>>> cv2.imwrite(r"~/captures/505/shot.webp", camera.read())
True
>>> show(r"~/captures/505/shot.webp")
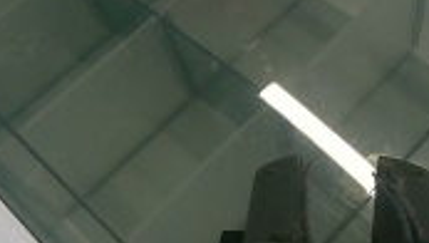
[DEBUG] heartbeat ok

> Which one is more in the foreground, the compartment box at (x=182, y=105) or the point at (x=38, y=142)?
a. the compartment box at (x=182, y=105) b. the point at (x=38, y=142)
b.
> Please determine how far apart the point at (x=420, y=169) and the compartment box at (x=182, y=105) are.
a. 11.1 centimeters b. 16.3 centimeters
a.
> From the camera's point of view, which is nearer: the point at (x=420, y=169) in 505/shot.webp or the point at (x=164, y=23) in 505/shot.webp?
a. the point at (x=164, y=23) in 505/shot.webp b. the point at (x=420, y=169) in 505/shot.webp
b.
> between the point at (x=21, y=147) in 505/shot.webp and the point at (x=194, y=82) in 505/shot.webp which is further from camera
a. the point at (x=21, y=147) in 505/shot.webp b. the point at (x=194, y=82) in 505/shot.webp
b.
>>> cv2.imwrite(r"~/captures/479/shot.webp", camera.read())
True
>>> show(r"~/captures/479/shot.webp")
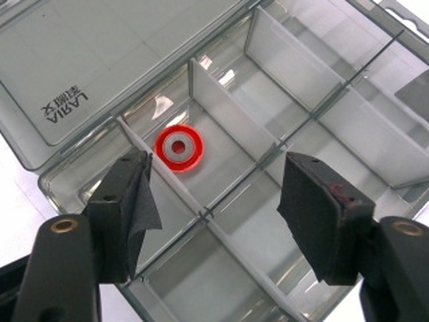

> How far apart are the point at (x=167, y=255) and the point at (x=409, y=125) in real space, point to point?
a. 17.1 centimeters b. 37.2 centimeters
a.
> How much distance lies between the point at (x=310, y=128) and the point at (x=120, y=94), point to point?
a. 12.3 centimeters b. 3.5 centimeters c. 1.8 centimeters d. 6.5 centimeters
a.
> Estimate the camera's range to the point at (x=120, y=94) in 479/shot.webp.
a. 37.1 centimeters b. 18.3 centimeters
b.
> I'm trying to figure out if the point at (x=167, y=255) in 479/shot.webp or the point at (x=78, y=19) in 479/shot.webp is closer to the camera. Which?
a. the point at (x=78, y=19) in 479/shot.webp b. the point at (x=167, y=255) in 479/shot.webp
b.
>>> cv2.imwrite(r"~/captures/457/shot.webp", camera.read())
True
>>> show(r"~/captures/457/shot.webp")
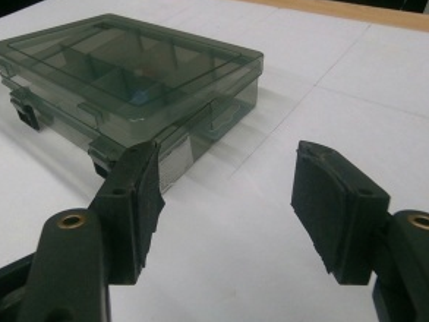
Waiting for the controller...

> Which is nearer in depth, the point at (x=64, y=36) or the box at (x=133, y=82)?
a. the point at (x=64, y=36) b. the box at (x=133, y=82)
b.
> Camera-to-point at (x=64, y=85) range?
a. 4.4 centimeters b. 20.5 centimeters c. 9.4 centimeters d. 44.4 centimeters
b.
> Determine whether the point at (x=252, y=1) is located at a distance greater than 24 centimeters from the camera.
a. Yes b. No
a.
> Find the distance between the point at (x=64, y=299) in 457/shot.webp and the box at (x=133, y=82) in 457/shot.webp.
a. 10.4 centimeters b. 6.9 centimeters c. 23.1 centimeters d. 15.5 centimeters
c.
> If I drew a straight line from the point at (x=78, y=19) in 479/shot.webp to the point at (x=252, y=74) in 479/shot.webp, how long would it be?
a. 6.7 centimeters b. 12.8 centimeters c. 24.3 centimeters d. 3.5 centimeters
b.
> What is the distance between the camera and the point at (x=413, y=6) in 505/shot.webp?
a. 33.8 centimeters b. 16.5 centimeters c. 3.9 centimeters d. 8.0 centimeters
b.
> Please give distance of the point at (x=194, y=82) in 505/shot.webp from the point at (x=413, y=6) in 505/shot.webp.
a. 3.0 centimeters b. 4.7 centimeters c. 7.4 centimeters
c.
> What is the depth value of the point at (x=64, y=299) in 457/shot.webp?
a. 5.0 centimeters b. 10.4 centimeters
a.
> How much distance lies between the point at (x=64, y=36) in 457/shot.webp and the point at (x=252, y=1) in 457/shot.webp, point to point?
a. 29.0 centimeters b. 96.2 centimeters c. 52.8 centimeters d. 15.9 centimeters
a.
